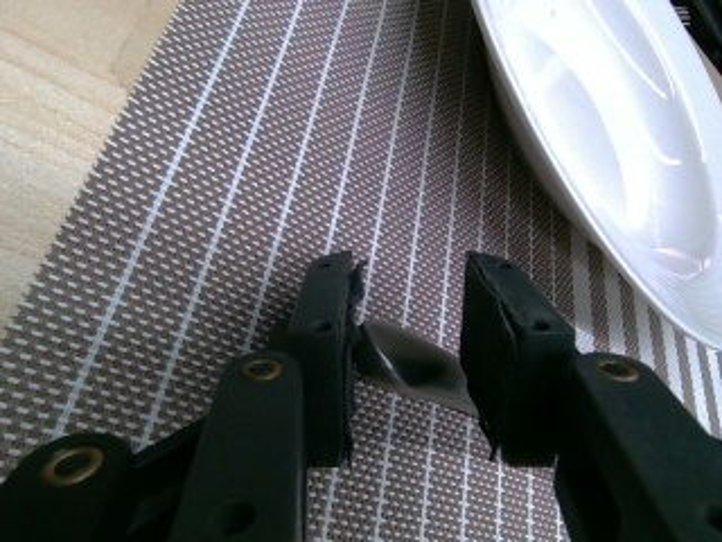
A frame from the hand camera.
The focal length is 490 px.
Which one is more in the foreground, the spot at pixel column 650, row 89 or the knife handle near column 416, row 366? knife handle near column 416, row 366
